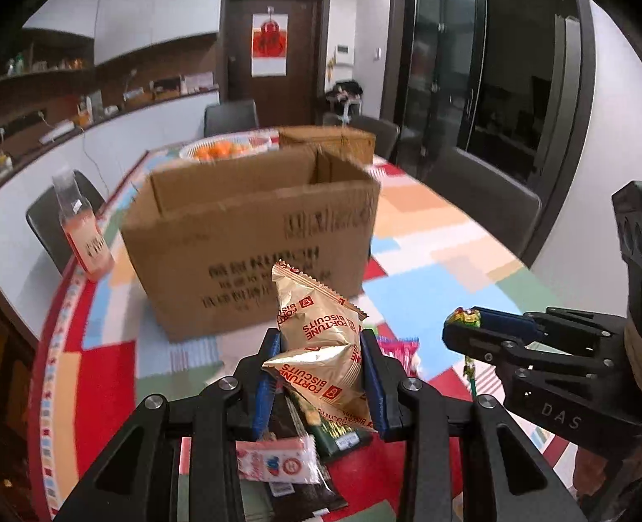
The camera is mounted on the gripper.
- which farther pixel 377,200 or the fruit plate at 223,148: The fruit plate at 223,148.
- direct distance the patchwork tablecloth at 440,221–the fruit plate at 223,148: 555 mm.
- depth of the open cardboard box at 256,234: 205 mm.
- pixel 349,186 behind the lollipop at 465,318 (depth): 66 mm.
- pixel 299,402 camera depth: 195 mm.
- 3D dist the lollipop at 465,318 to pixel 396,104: 2112 mm.
